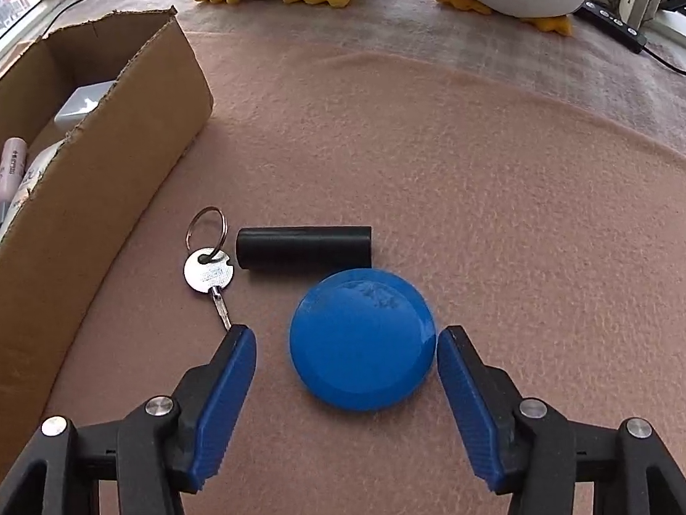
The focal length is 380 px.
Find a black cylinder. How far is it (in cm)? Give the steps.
Pixel: (303, 247)
Endpoints: (235, 250), (371, 250)
Span in pixels = 371 − 235 = 136 px
Actual span ≈ 5.2 cm
Depth = focal length × actual span ÷ span in pixels = 380 × 5.2 ÷ 136 = 14.5 cm
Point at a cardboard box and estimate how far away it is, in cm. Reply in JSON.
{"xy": [96, 200], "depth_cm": 13.3}
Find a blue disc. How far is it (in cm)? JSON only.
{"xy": [362, 340], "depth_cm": 11.9}
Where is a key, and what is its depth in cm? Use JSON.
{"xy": [210, 277], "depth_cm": 14.9}
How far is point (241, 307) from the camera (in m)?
0.145
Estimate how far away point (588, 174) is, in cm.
15.9
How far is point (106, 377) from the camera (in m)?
0.134
